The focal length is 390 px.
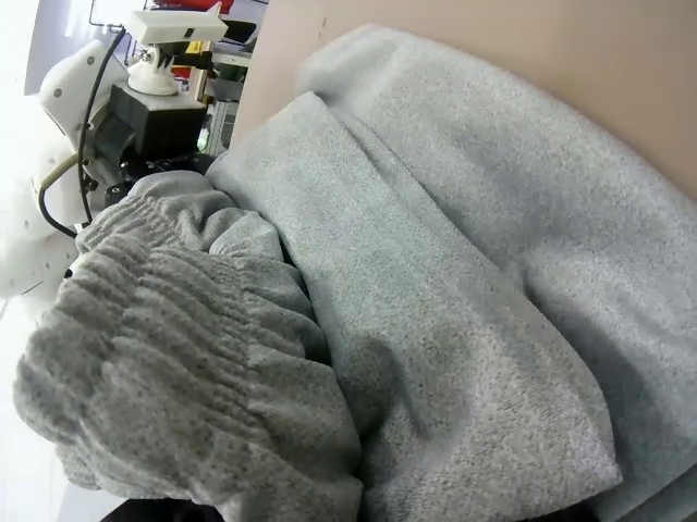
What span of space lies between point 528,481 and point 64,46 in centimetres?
514.0

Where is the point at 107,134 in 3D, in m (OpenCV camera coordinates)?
(-0.182, -0.102, 0.247)

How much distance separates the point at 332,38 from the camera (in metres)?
0.31

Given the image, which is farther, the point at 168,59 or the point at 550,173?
the point at 168,59

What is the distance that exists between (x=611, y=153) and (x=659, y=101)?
0.085 feet

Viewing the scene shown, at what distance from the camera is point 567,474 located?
0.07 meters

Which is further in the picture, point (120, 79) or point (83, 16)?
point (83, 16)

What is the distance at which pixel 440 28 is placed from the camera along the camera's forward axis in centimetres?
18.5

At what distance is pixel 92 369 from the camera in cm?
8.0

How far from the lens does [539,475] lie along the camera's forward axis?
0.229 ft

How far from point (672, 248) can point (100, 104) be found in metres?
0.34

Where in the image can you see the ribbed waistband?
[185, 370]

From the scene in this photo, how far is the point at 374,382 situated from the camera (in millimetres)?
102

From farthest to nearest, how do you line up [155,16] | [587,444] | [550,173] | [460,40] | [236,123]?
[236,123] > [155,16] > [460,40] > [550,173] > [587,444]

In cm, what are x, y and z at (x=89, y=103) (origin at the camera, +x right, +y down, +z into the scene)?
(-18.9, -12.1, 22.7)

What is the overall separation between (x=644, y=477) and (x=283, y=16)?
579 mm

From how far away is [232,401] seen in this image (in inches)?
3.43

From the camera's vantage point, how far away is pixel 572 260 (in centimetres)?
11.9
